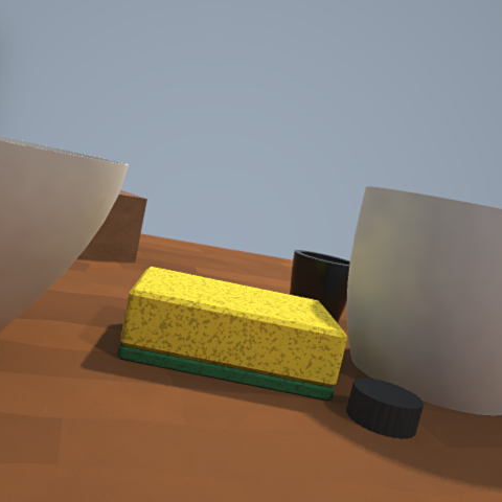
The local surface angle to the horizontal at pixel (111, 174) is 81 degrees.
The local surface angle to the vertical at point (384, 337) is 15 degrees.
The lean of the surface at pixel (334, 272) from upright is 5 degrees.
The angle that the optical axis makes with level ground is 7 degrees.
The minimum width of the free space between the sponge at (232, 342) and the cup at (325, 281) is 8.1 cm.
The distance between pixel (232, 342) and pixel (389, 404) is 6.6 cm.
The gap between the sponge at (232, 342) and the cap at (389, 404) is 0.7 cm.
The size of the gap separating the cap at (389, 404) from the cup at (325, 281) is 13.7 cm.
